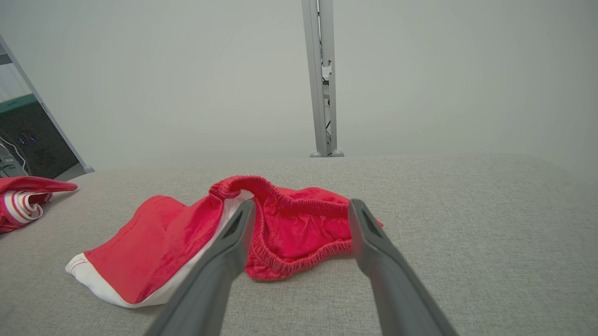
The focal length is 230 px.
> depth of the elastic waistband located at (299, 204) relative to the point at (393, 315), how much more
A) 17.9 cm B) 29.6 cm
A) 17.9 cm
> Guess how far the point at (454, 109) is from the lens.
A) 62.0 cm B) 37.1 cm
A) 62.0 cm
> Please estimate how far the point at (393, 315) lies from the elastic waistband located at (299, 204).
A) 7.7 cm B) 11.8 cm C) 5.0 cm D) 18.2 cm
D) 18.2 cm
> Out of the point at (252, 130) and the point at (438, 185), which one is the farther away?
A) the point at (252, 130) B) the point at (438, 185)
A) the point at (252, 130)
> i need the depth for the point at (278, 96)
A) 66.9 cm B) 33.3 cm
A) 66.9 cm
